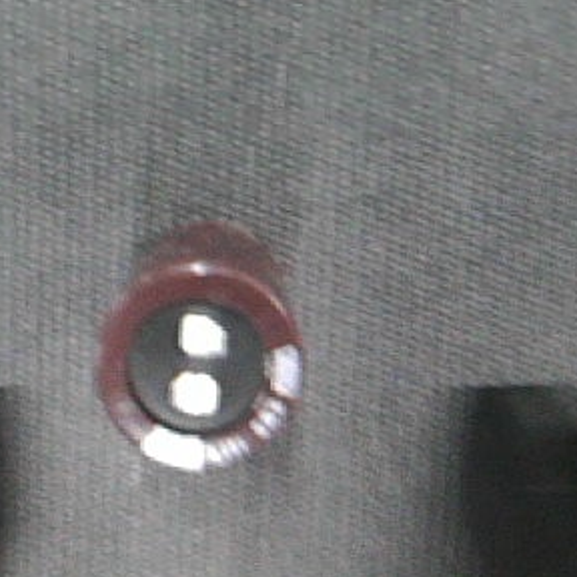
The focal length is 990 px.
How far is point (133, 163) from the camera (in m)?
0.174
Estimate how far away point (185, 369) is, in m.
0.139
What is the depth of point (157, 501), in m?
0.182
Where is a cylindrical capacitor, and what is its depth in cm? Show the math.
Position in the image: (201, 351)
Endpoints: (98, 382), (290, 318)
Span in pixels = √((290 - 98)² + (382 - 318)²) = 202 px
True span ≈ 2.8 cm
Depth = focal length × true span / span in pixels = 990 × 2.8 / 202 = 13.7 cm
